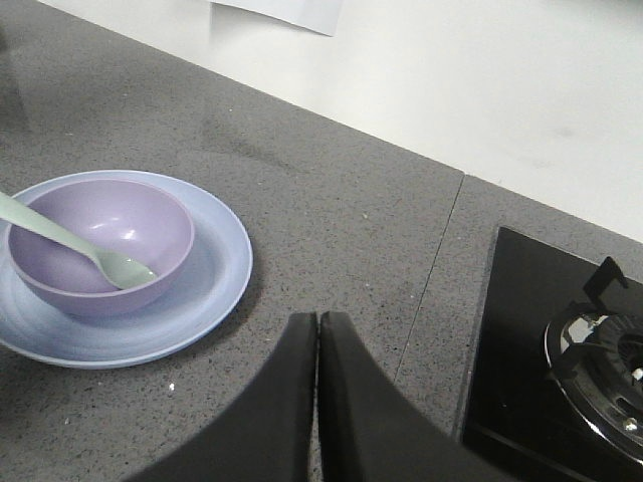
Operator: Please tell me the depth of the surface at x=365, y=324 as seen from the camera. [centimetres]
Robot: 44.1 cm
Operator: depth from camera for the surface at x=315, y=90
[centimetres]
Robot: 71.8 cm
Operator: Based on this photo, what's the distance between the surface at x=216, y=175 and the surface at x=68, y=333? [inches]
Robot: 9.9 in
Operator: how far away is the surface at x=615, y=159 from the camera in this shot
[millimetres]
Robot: 611 mm
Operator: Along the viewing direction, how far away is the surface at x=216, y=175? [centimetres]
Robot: 56.9 cm
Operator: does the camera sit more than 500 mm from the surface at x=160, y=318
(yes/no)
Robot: no
